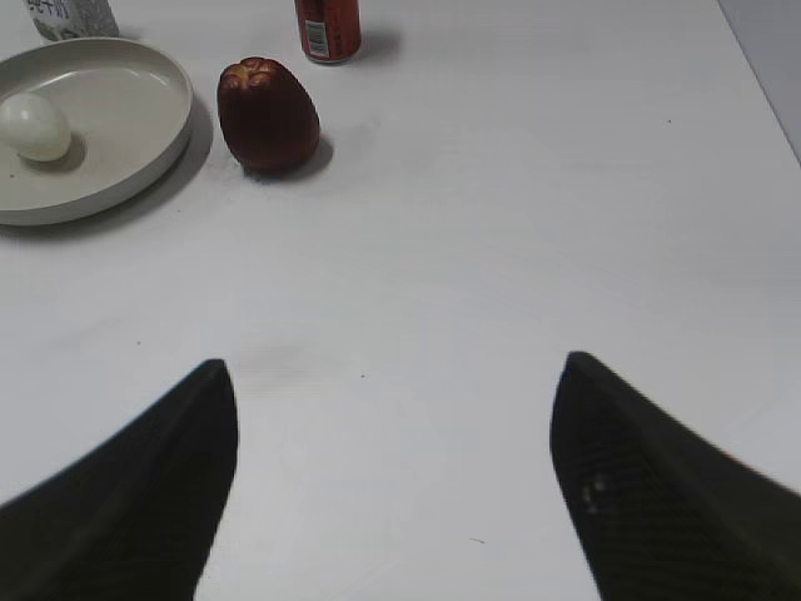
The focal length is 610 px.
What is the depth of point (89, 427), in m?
0.348
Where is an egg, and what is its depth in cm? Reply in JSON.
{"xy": [34, 127], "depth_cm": 44.1}
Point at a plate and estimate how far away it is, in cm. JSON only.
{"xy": [138, 138], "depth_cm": 47.8}
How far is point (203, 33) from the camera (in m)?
0.564
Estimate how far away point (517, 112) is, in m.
0.463
